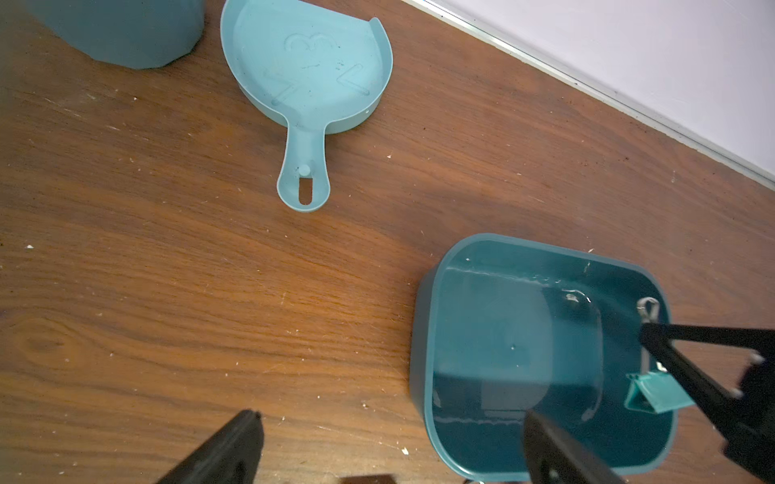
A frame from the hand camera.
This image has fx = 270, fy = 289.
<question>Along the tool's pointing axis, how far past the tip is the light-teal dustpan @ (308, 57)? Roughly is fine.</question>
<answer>Approx. 244 mm.</answer>
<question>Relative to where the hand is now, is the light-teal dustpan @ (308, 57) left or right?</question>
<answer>Left.</answer>
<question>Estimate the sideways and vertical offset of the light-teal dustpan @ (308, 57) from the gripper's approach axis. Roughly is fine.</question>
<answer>Left 74 mm and up 130 mm.</answer>
